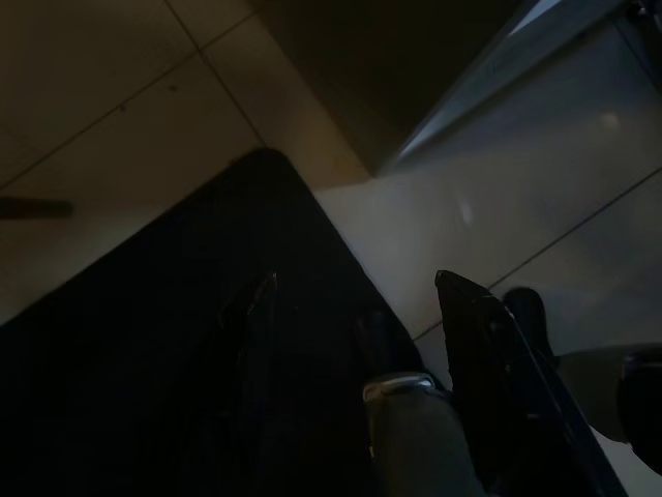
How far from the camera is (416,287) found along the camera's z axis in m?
0.657

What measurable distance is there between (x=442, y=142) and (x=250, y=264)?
1.165 ft

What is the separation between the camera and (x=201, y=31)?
2.136 feet

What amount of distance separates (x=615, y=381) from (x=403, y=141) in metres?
0.309

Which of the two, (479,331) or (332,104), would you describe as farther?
(332,104)

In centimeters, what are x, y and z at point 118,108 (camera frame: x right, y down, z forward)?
(-34.4, -22.9, 66.2)

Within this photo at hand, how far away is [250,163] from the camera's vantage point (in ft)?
2.138

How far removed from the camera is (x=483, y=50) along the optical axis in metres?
0.235

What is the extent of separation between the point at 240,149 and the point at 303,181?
11.2 centimetres

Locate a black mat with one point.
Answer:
(166, 352)

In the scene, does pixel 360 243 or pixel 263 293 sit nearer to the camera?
pixel 263 293

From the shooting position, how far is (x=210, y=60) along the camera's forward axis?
2.137 ft

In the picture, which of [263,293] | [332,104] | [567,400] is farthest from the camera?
[332,104]

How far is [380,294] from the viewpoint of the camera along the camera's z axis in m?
0.656

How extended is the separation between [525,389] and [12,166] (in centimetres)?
83.5

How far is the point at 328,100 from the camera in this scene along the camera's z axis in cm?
60.1

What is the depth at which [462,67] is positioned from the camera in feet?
0.854

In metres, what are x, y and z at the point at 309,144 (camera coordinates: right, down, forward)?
(-0.034, -0.165, 0.647)
